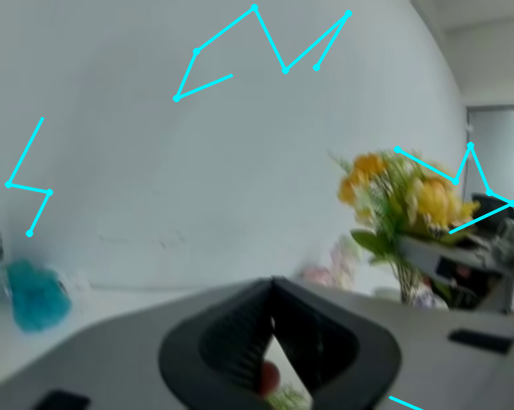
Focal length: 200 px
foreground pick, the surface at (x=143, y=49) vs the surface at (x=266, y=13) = The surface at (x=143, y=49).
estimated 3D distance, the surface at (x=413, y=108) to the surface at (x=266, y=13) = 97.0 centimeters.
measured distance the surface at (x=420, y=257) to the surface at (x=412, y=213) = 4.5 centimeters.
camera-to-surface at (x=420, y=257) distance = 15.8 centimeters.
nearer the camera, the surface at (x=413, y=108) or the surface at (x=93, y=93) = The surface at (x=93, y=93).
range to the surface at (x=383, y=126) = 72.7 centimeters.
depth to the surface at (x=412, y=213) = 17.5 centimeters.
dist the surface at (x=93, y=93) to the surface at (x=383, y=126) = 100.1 centimeters.
